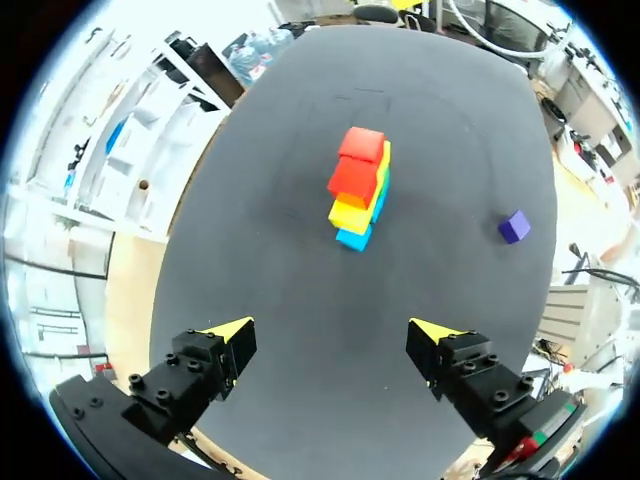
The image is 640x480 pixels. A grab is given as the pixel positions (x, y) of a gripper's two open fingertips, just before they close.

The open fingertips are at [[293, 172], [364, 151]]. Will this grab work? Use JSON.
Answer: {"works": false, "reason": "finger_hits_object"}

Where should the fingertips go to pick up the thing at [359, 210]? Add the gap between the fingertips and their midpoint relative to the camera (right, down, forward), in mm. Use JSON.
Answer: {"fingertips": [[332, 170], [390, 184]], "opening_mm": 56, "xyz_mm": [28, -61, 182]}

